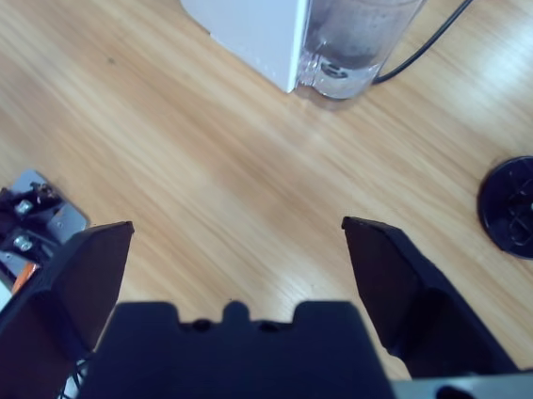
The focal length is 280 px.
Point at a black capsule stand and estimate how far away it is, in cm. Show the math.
Pixel: (512, 206)
Edge pixels: (505, 161), (505, 251)
Size in the image = 251 − 161 = 90 px
Physical size ≈ 9.6 cm
Depth = focal length × physical size / size in the image = 280 × 9.6 / 90 = 29.9 cm
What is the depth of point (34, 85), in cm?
36.3
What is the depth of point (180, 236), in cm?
32.9
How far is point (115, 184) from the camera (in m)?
0.341
